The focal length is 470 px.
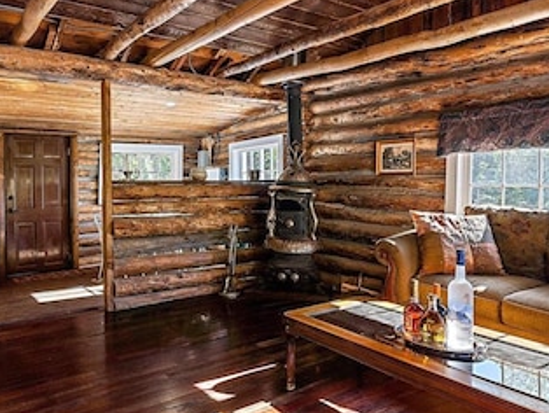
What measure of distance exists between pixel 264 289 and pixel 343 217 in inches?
52.4

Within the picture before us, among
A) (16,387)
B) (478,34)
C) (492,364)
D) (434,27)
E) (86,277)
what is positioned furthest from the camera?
(86,277)

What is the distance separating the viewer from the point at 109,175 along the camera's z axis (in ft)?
16.4

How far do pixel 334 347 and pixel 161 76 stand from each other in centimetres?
370

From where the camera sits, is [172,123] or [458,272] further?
[172,123]

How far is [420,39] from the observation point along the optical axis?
4.22 metres

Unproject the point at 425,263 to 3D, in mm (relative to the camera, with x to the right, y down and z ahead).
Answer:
(1237, 475, 4023)

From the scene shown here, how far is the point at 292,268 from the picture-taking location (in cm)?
552

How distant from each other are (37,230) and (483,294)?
6447 mm

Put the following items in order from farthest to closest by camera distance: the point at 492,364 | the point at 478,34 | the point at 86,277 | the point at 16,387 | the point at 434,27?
the point at 86,277, the point at 434,27, the point at 478,34, the point at 16,387, the point at 492,364

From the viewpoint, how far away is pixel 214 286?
5.74 m

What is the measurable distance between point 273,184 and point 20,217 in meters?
4.20

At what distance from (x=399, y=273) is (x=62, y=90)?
4636 mm

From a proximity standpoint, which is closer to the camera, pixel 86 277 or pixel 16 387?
pixel 16 387

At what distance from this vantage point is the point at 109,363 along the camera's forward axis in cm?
350

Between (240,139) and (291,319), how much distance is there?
5.63 meters

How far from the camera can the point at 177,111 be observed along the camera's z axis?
7.48 m

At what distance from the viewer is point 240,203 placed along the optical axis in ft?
19.7

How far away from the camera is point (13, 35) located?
4.13 metres

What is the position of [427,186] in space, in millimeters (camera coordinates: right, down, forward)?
(1551, -202, 4995)

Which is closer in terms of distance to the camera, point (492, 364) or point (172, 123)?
point (492, 364)

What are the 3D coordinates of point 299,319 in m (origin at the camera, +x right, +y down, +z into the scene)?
(0.15, 0.71, 2.98)

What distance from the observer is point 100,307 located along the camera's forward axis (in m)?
5.15
